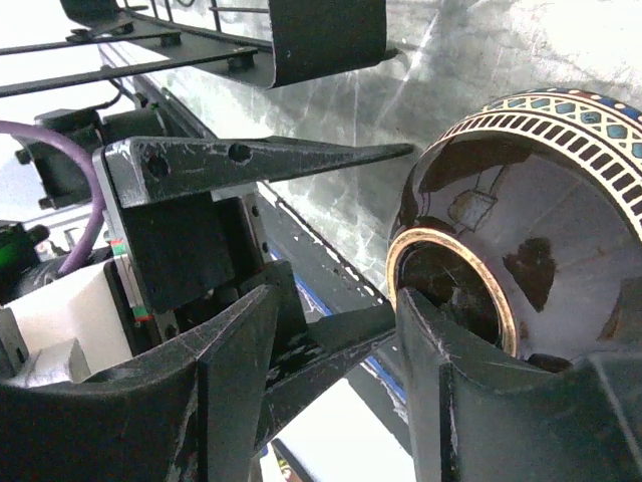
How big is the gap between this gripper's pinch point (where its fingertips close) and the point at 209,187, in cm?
6.2

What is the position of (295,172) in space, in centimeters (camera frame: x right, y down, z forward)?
(-1.0, -2.8, 18.0)

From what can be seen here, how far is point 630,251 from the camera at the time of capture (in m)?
0.107

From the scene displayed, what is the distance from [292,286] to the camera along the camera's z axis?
0.236m

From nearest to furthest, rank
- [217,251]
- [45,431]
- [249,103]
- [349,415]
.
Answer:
[45,431] → [217,251] → [249,103] → [349,415]

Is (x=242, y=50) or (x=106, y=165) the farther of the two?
(x=242, y=50)

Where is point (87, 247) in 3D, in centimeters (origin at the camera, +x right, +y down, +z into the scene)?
(-10.8, 0.3, 21.0)

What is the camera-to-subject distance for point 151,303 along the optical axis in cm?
15.6

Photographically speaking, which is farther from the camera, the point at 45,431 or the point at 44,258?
the point at 44,258

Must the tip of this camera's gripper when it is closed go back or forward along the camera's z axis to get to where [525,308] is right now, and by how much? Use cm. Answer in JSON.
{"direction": "back", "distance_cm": 3.6}

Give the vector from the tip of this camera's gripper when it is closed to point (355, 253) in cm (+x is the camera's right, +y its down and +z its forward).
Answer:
(1.7, -1.0, 13.5)

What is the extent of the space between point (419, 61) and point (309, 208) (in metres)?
0.152

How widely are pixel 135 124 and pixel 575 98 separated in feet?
1.483

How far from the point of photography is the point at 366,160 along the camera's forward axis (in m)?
0.190

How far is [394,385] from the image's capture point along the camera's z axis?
11.72 inches

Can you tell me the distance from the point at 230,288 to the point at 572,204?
0.144 metres

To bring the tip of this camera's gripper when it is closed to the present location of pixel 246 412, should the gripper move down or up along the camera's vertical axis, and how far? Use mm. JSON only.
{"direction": "down", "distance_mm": 33}

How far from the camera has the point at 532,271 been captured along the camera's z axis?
4.48 inches

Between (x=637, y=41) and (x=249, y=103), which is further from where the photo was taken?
(x=249, y=103)

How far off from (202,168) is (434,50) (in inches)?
4.08

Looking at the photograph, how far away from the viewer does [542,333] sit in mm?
112

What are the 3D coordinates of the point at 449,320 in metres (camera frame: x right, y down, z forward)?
(0.031, 0.019, 0.103)

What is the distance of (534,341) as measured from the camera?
113mm

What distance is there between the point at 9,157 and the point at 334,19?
1.244 feet

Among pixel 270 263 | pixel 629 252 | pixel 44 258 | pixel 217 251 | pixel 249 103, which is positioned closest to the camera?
pixel 629 252

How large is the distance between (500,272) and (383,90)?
123 millimetres

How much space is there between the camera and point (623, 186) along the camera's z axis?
10.8cm
